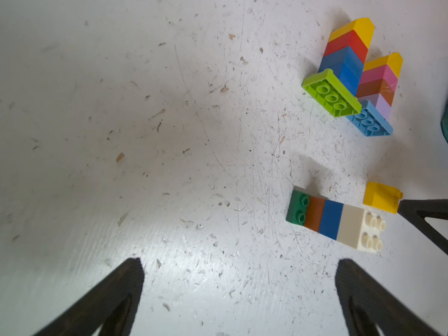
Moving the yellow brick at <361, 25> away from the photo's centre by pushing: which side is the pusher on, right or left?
left

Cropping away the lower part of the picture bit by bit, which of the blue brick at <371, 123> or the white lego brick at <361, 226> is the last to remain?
the blue brick

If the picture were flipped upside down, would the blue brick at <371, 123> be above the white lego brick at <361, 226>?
no

